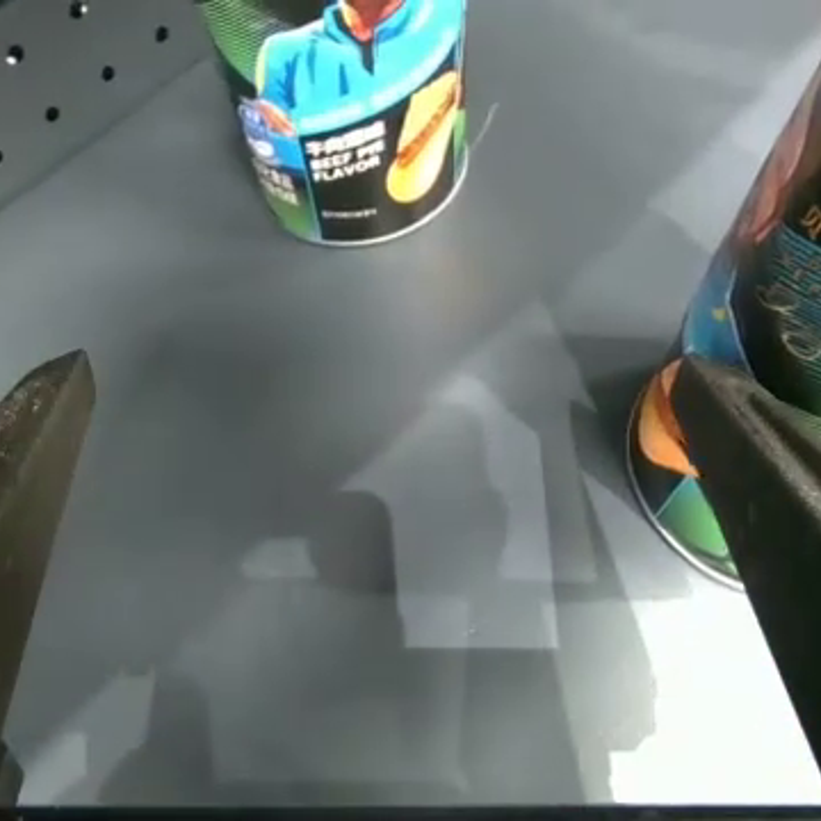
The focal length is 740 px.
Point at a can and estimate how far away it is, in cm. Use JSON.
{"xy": [340, 67], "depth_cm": 17.1}
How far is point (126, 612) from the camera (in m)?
0.184
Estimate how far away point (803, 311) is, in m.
0.101
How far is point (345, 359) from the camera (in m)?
0.207
